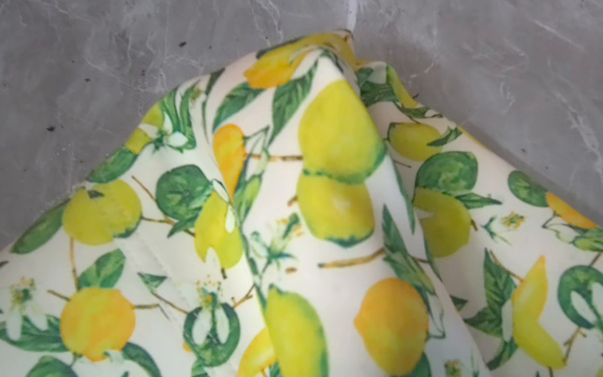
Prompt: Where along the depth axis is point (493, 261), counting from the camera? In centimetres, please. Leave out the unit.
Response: 12.5

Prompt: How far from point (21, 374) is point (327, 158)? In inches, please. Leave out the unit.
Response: 4.9

